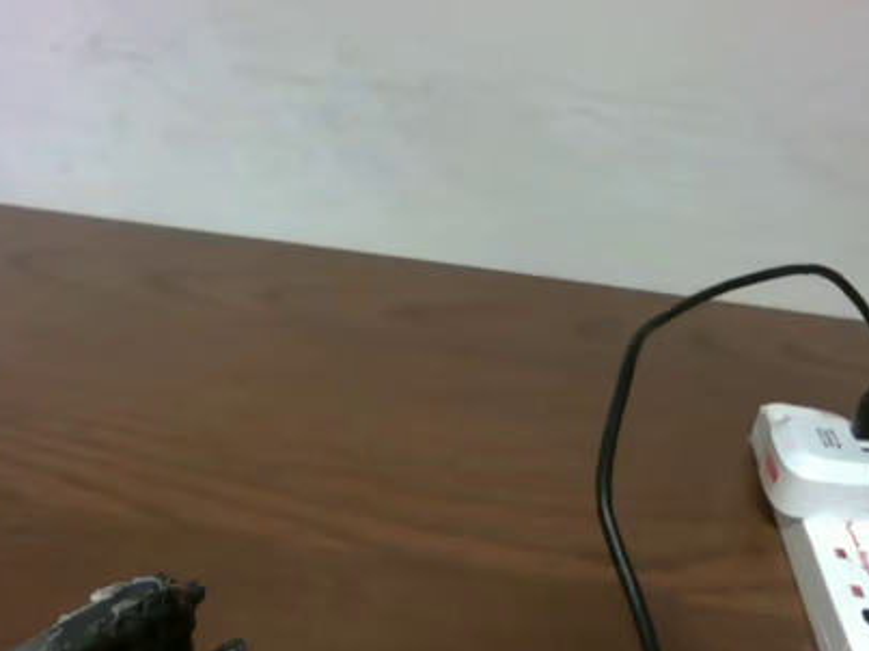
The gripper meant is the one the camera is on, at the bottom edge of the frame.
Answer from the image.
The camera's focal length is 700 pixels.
Prompt: Does the end effector need a leftward or rightward shift to align with the socket at [846, 565]?
Response: right

Prompt: Given the gripper's current pointing direction, how far ahead of the fingertips is the socket at [846, 565] in centimeters?
Response: approx. 18.1 centimetres

